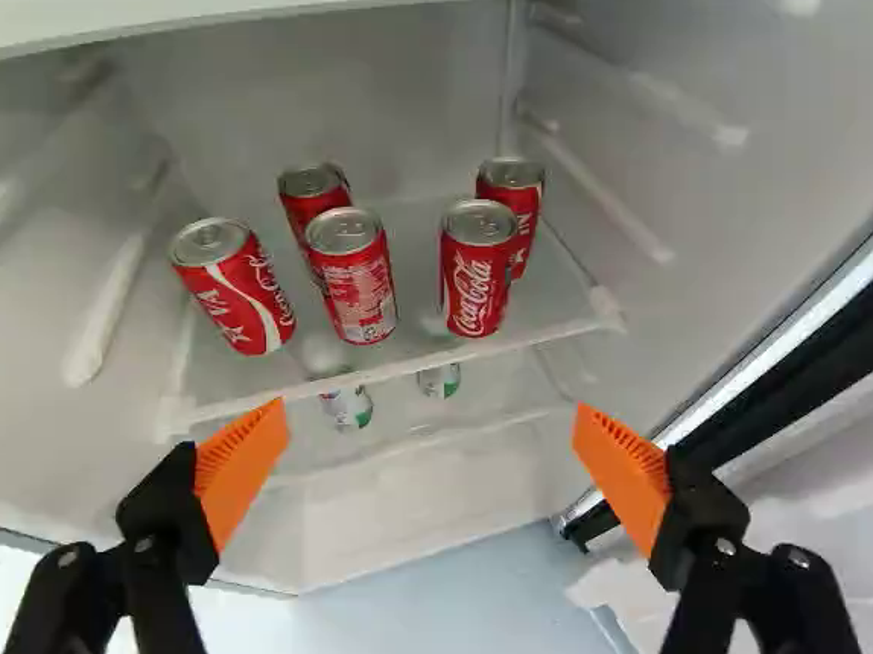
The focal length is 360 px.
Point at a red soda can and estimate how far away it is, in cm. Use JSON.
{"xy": [478, 230], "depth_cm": 24.9}
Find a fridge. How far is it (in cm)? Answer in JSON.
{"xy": [709, 105], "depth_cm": 20.8}
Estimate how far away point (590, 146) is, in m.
0.316
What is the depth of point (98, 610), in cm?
9.9
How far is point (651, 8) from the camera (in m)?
0.226
